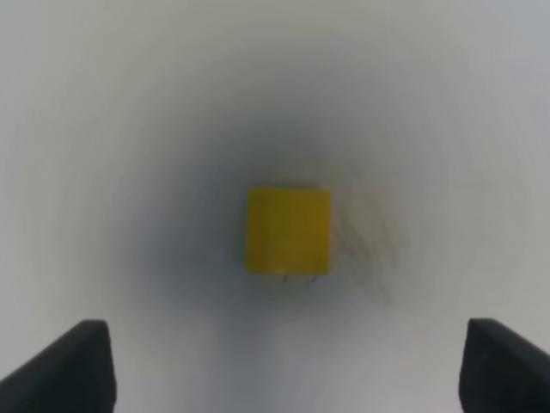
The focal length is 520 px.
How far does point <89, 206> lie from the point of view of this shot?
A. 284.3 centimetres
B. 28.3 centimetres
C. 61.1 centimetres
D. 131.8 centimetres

B

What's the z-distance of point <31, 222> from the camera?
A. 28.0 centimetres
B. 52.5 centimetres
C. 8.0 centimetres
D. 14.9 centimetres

A

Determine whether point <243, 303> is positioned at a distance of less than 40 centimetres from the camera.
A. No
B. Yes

B

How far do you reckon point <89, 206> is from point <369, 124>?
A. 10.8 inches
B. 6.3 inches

B

